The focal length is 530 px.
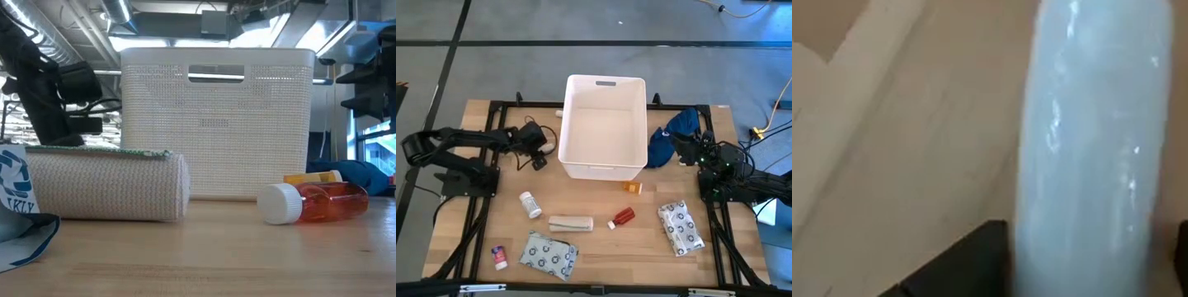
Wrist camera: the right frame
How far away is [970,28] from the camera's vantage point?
11.2 centimetres

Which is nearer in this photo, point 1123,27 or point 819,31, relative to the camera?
point 1123,27

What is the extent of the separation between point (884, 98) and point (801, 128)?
19 millimetres

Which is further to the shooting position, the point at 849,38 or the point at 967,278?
the point at 849,38

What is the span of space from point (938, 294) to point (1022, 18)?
0.06 m

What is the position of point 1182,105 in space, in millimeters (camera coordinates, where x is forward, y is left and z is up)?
(103, -39, 9)

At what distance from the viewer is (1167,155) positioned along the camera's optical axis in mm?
103

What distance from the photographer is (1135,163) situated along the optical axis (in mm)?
92

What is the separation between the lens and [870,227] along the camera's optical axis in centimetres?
11.0

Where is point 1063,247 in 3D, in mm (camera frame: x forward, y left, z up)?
(92, -13, -17)

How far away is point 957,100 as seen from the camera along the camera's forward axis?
11.0cm

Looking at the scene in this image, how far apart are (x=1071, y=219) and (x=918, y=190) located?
34 mm

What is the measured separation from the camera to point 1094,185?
91 millimetres

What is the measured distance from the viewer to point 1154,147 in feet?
0.31

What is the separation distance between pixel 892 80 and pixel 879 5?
0.02 meters

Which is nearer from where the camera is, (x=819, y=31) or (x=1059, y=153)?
(x=1059, y=153)

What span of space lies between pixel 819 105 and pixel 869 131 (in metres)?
0.01

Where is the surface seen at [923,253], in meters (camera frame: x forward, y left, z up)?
(0.107, 0.013, -0.021)

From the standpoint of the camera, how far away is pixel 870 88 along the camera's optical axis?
0.11m

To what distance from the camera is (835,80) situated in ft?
0.38
